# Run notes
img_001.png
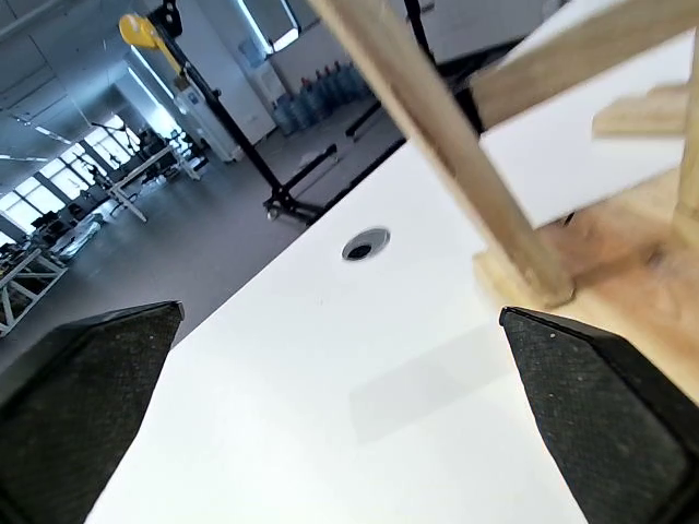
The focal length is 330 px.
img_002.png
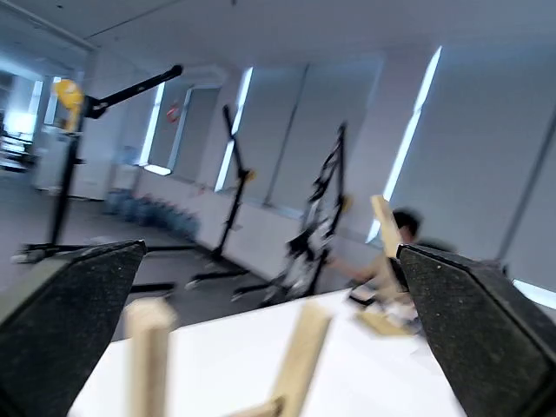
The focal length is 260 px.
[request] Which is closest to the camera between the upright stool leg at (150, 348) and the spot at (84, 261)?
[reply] the spot at (84, 261)
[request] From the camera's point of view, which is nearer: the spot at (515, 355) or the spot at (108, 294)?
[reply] the spot at (515, 355)
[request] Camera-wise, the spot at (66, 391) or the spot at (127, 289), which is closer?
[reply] the spot at (66, 391)
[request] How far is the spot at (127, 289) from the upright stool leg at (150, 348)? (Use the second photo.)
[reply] approximately 98 millimetres
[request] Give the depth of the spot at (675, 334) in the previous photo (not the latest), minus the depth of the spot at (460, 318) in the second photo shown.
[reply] 78 millimetres
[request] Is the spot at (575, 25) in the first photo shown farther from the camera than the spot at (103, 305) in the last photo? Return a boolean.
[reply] true
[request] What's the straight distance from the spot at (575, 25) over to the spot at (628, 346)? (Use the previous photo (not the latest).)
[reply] approximately 156 millimetres
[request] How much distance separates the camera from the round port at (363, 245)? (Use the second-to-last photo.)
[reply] approximately 372 millimetres
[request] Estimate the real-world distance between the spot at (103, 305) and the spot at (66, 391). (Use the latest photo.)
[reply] approximately 22 millimetres
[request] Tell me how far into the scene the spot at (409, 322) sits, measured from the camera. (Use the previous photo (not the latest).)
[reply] approximately 262 millimetres
